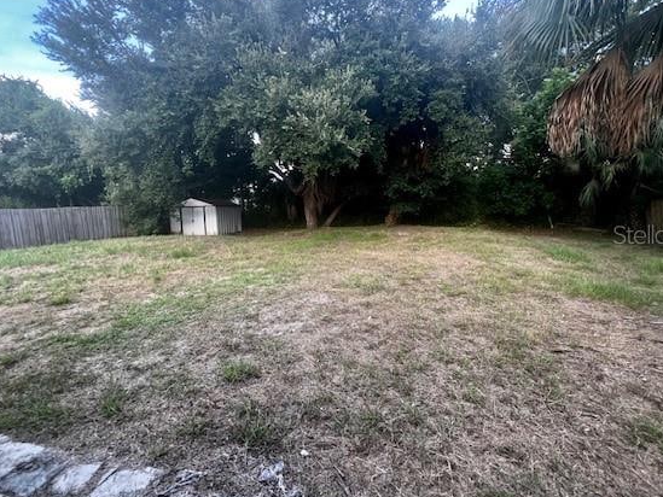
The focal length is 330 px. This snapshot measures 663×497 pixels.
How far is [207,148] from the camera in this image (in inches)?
324

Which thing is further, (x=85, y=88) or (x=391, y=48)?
(x=85, y=88)

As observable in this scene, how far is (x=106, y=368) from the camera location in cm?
214

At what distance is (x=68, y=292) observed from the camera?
384 centimetres

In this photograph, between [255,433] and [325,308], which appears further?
[325,308]

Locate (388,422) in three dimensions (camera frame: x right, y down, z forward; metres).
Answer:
(0.26, 0.79, 1.56)

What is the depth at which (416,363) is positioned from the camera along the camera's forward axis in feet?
6.74

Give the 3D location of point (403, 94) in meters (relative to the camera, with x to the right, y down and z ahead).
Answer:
(1.67, -3.52, 7.41)

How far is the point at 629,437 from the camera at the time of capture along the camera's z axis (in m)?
1.40

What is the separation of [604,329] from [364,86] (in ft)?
19.3

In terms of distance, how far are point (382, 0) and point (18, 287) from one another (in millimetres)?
8370

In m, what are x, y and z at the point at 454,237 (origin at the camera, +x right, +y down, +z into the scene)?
(2.67, -0.26, 7.13)

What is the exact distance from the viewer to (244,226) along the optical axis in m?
12.5

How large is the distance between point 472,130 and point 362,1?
3.83 meters

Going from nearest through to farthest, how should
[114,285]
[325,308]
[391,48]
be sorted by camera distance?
1. [325,308]
2. [114,285]
3. [391,48]

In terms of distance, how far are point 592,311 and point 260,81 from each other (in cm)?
674

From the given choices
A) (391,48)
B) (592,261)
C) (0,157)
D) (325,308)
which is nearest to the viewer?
(325,308)

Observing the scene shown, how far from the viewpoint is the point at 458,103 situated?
7507mm

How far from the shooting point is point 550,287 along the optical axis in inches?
138

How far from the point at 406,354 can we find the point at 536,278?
2582mm

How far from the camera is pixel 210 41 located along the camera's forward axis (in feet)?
23.2

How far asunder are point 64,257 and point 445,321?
6.75 metres
